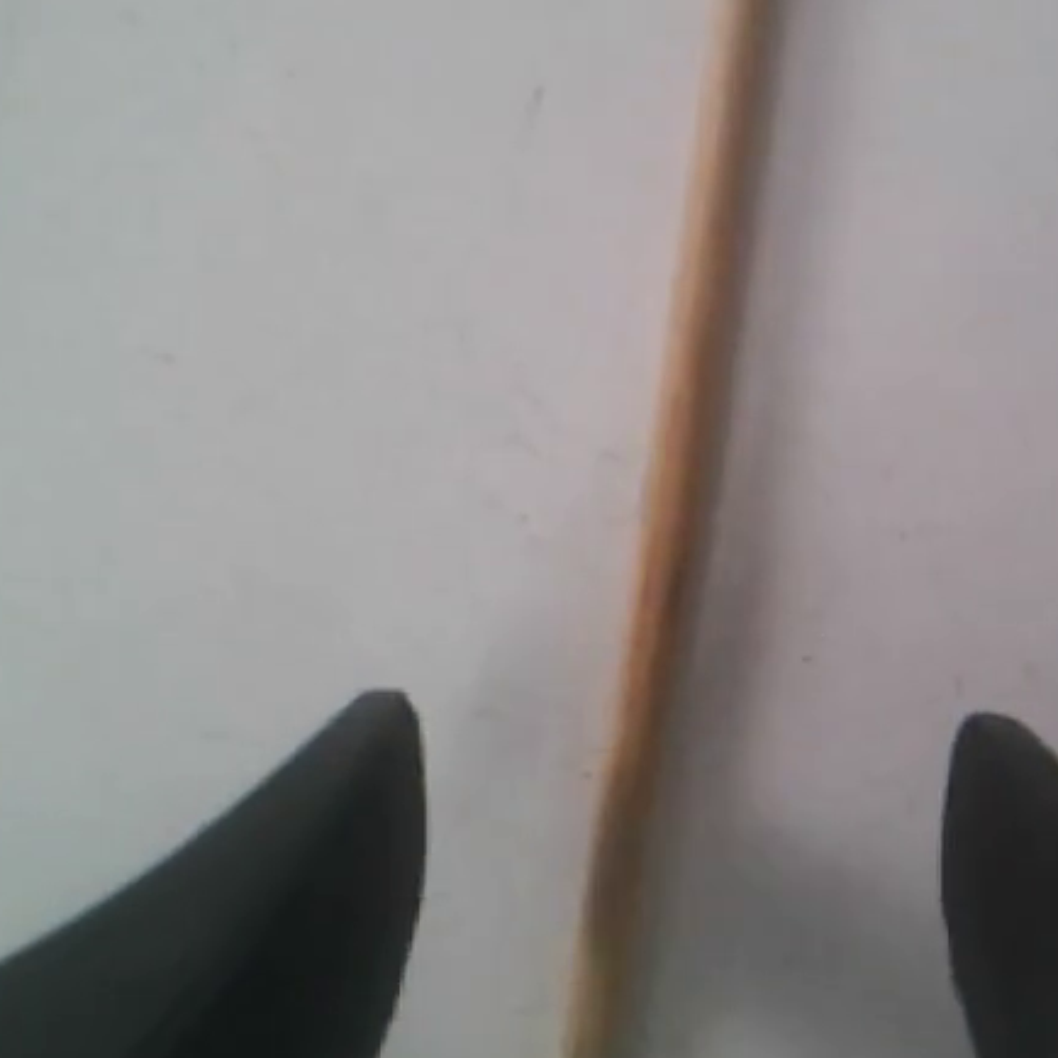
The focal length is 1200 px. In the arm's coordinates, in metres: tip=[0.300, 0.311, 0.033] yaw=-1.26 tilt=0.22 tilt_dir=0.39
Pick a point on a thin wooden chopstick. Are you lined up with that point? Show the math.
Thin wooden chopstick: at (700, 293)
Going straight down, the gripper lands at: (697, 756)
Offset right in the image ≈ -0.001 m
Offset up in the image ≈ 0.057 m
Image right, in the arm's axes = (cos(yaw), sin(yaw)) = (cos(-1.26), sin(-1.26)) = (0.306, -0.952)
Image up, in the arm's axes = (-sin(yaw), cos(yaw)) = (0.952, 0.306)
Move = offset right × image right + offset up × image up = -0.001 × (0.306, -0.952) + 0.057 × (0.952, 0.306) = (0.054, 0.018) m
New position = tip + move = (0.300, 0.311) + (0.054, 0.018) = (0.354, 0.329) m
Length of the move = √(0.054² + 0.018²) = 0.057 m
Lined up (within 0.02 m)? 0.057 ≥ 0.02, so no
